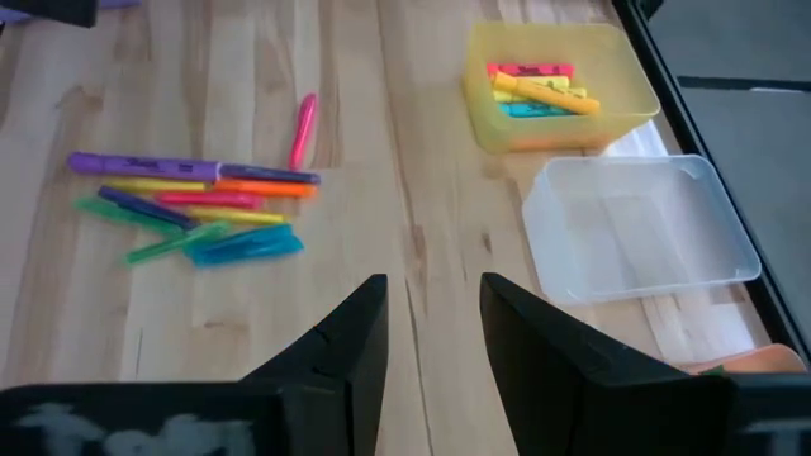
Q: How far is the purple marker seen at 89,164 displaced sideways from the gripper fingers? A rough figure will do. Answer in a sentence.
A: To be in line with the purple marker seen at 89,164, the fingertips should slide 27 cm left.
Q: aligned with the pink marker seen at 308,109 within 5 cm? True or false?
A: False.
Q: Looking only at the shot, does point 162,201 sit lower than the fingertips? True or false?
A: False.
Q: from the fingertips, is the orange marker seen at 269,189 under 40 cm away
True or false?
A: True.
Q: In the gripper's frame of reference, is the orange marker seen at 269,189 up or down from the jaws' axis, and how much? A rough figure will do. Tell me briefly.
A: It's 4 cm down in the gripper's frame.
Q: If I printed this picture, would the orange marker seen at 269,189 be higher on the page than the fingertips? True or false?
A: True.
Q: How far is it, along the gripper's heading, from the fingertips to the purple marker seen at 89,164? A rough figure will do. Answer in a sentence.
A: For the fingertips to be even with the purple marker seen at 89,164, the arm must advance 24 cm.
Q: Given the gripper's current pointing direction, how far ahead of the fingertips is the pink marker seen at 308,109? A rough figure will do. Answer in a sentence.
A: The forward distance from the fingertips along the tool axis to the pink marker seen at 308,109 is 33 cm.
